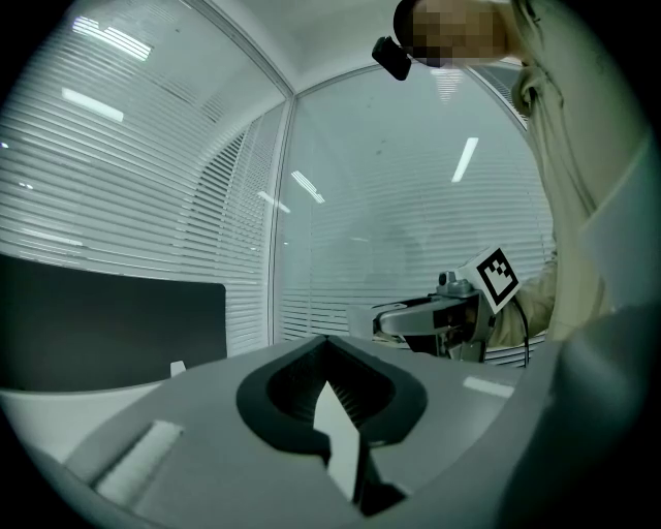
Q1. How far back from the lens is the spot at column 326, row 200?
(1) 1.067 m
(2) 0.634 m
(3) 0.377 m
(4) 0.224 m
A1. 2

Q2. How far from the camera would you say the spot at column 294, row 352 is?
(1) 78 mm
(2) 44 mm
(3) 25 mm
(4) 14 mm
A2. 1

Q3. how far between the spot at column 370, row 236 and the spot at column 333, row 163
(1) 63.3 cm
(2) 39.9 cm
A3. 2

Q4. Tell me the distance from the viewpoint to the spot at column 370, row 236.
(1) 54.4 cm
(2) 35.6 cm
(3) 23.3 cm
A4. 1

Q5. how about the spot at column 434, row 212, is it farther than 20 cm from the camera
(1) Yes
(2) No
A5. 1

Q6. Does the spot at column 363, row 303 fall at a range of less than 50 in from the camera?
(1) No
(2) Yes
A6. 2

